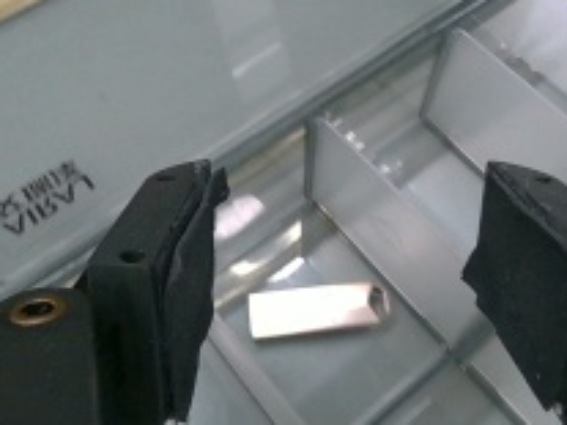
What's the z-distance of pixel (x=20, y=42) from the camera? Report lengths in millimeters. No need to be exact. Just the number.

208

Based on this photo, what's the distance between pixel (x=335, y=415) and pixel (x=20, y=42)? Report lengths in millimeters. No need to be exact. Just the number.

162

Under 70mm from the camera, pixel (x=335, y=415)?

No

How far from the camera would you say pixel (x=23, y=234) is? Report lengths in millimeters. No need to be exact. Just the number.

164

